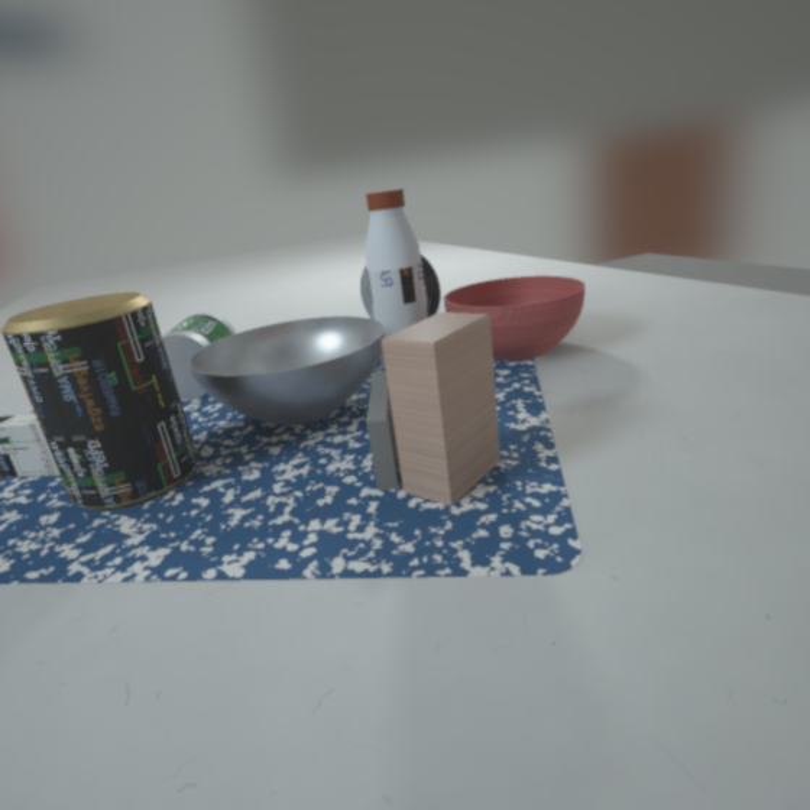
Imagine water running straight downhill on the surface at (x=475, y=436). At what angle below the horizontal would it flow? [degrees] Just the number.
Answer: 90
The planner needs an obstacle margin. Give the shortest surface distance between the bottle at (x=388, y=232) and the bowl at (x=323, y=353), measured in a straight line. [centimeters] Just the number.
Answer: 2.6
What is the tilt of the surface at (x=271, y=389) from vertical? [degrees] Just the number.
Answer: 19
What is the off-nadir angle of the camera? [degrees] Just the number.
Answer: 68
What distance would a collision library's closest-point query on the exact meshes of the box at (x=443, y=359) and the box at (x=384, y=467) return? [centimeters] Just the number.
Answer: 0.5
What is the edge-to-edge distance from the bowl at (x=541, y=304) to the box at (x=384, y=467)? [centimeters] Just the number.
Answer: 11.3
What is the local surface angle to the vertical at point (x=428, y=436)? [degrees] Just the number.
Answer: 0
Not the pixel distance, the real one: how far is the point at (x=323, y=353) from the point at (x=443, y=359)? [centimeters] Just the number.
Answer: 22.6
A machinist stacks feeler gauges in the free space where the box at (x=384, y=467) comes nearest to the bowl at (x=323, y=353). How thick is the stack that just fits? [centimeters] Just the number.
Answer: 1.3
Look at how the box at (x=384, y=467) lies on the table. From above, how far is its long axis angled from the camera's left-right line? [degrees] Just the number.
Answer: 89
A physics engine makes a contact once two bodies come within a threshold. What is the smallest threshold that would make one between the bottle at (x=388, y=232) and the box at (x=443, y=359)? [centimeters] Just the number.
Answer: 16.0
